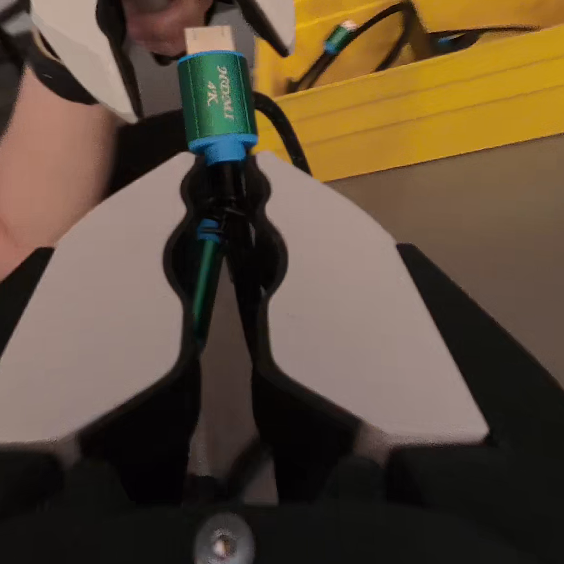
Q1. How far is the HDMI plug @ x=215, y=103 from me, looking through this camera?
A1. About 13.1 cm

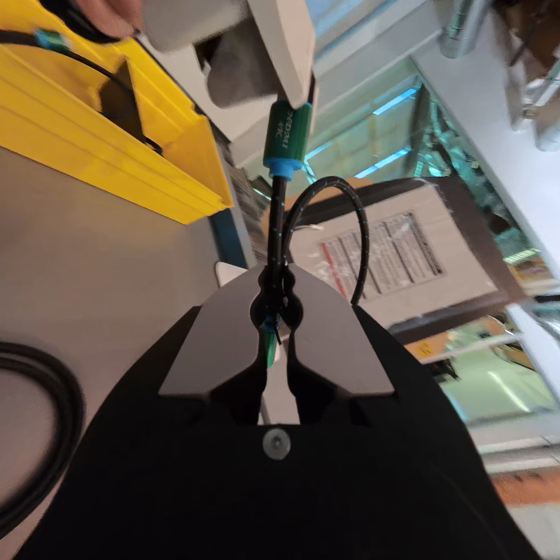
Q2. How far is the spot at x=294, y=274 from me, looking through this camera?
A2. About 11.7 cm

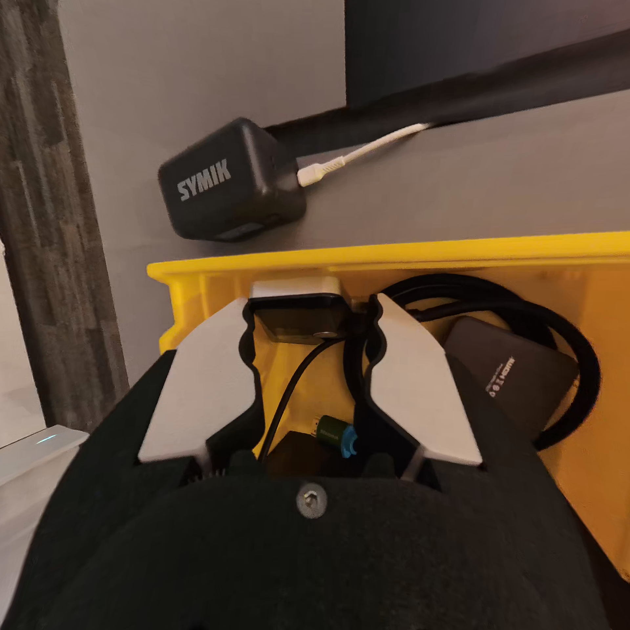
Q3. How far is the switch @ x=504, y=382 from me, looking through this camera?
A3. About 14.5 cm

